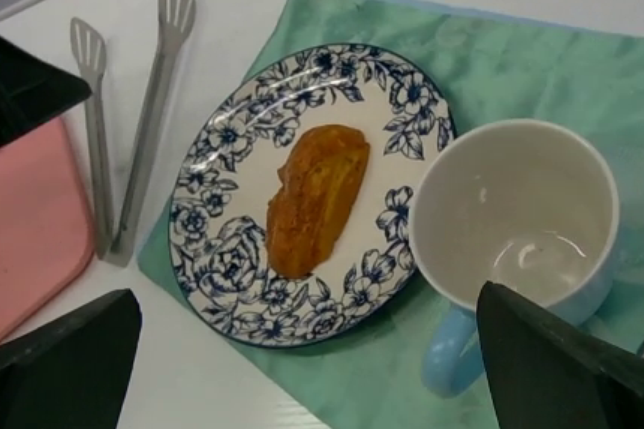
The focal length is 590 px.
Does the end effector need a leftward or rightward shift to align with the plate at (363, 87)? My answer: right.
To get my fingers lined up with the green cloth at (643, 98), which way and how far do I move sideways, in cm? Around 17.9 cm right.
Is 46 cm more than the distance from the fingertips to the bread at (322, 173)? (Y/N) Y
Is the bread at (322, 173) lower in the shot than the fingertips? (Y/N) N.
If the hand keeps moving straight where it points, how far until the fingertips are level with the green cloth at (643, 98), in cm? 17.8 cm forward.
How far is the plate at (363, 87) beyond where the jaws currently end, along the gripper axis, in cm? Roughly 25.3 cm.
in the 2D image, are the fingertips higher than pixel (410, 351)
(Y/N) Y.
